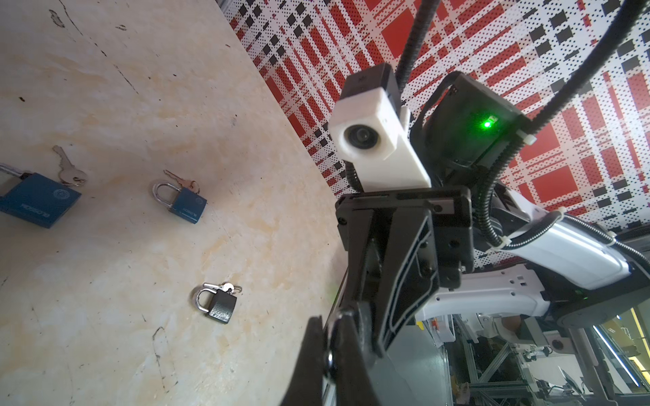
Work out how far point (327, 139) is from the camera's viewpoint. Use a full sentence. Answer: The distance between the camera and point (327, 139) comes out to 69 cm.
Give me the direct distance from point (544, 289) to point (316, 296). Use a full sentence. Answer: As the crow flies, point (544, 289) to point (316, 296) is 37 cm.
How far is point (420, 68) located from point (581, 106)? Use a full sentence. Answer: Point (420, 68) and point (581, 106) are 34 cm apart.
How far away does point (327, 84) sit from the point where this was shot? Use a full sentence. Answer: From where the picture was taken, point (327, 84) is about 63 cm away.
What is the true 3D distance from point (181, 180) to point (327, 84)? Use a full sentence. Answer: Measured in 3D, the distance from point (181, 180) to point (327, 84) is 46 cm.
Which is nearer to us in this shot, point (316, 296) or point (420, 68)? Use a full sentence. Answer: Of point (420, 68) and point (316, 296), the one nearer the lens is point (316, 296).
